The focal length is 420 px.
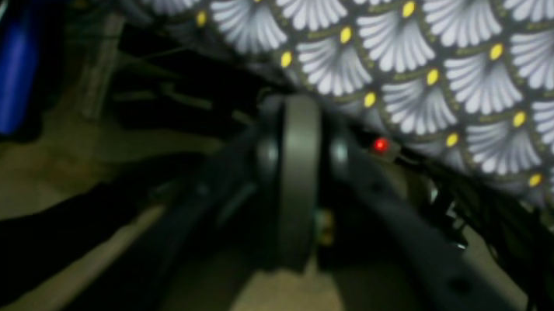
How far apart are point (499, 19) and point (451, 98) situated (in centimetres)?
3.4

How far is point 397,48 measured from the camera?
0.166 metres

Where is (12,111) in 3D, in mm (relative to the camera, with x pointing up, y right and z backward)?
(26, -154, -249)

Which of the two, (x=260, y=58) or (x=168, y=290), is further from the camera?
(x=260, y=58)

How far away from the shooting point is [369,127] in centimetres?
17.8

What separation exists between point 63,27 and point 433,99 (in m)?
0.225

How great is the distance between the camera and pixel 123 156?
40.79 inches

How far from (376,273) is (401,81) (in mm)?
109

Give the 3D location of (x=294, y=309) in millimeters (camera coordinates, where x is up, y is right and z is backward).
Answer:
(-387, 44, -1058)

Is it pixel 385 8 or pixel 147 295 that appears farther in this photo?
pixel 385 8

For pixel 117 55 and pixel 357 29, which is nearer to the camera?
pixel 357 29

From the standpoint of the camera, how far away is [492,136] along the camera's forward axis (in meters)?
0.170

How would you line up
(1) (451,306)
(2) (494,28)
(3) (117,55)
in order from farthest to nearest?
(3) (117,55) → (2) (494,28) → (1) (451,306)

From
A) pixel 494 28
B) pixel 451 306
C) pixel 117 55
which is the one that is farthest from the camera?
pixel 117 55

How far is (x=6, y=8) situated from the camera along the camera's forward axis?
0.225 meters

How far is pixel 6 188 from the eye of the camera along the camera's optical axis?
3.613 feet

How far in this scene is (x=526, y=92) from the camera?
16.4 centimetres

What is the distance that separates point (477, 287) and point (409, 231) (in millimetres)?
15

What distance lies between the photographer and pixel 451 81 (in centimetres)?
16.7

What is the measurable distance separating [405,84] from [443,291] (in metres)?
0.121

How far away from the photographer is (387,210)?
0.261 feet

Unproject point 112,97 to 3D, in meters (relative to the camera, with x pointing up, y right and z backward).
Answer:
(0.137, -0.385, -0.998)

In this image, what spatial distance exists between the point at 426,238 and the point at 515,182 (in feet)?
0.411
